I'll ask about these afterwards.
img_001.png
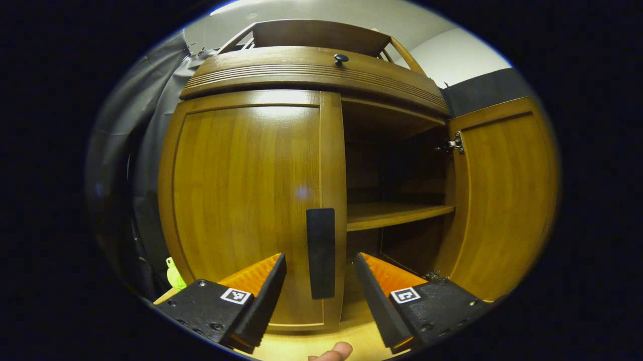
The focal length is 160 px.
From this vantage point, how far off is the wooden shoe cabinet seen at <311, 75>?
Roughly 18.2 cm
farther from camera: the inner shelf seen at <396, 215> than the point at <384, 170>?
No
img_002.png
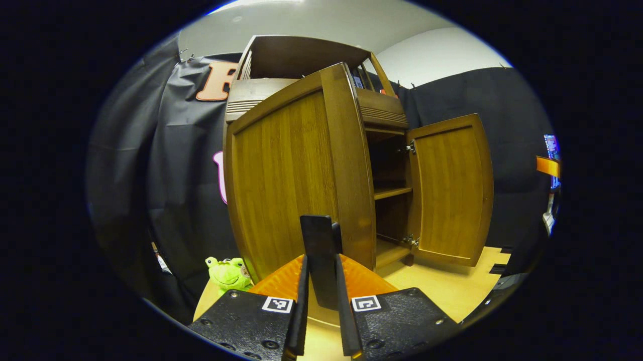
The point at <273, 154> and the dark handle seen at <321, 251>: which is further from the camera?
The point at <273, 154>
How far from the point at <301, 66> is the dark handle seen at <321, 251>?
Roughly 86.2 cm
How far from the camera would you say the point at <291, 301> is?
Roughly 6.0 cm
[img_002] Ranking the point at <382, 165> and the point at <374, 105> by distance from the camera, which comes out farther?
The point at <382, 165>
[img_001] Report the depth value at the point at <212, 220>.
Roughly 15.4 cm
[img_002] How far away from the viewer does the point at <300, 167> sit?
Roughly 17.3 cm
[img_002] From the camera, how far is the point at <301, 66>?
Roughly 58.6 cm
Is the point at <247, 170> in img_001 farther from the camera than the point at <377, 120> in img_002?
No
